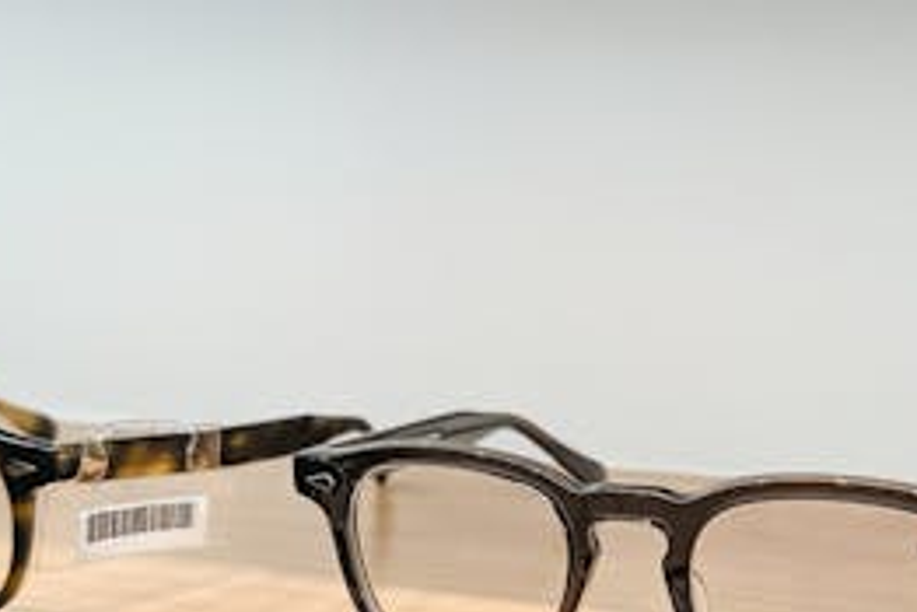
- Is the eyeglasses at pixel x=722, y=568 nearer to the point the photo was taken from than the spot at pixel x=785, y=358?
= yes
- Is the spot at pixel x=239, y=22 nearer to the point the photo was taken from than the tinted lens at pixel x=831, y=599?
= no
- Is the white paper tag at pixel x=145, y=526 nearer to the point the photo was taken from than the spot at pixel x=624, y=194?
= yes
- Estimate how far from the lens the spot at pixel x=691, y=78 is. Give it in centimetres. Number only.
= 56.7
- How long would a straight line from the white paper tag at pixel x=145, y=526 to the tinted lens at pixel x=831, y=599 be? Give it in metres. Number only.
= 0.136
